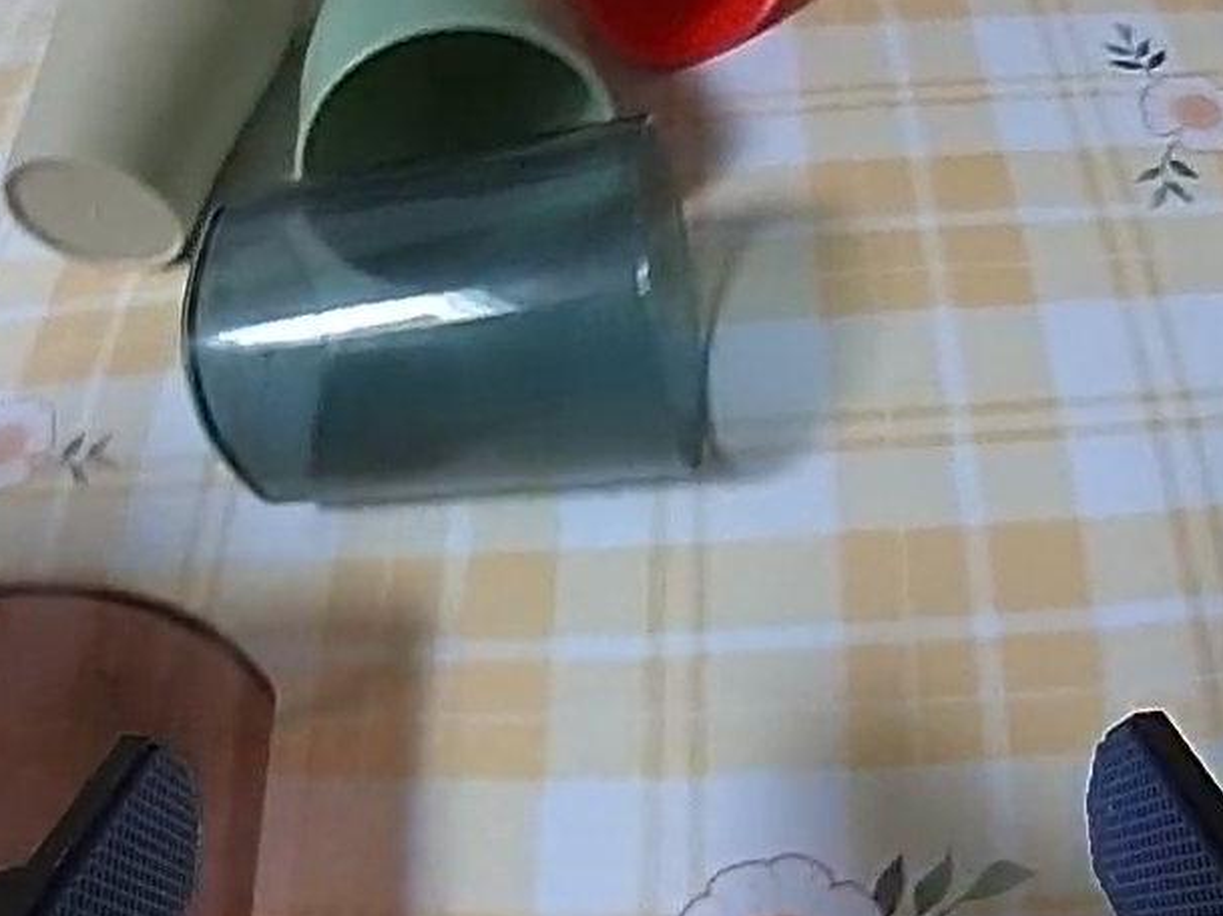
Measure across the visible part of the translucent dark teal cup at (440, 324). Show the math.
True size ≈ 6.4 cm
Endpoints: (410, 165), (472, 492)
Size in pixels = √((472 - 410)² + (492 - 165)²) = 333 px
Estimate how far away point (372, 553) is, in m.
0.259
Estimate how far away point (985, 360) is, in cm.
26.2
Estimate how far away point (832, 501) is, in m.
0.249
